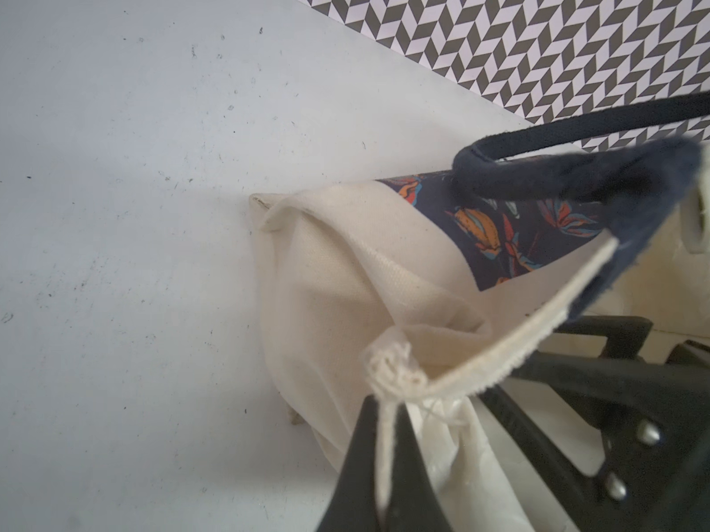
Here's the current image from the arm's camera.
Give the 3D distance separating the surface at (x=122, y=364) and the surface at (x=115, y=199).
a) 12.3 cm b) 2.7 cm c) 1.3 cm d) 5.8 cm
a
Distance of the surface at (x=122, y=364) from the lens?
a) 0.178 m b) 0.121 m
a
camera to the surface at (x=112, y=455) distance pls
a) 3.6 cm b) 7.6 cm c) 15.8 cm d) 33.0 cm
c
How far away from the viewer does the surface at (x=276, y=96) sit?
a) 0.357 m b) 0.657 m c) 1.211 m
a
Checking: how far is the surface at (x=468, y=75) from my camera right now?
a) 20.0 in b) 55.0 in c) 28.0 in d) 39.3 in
a
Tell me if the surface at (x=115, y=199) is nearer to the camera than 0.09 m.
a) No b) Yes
a
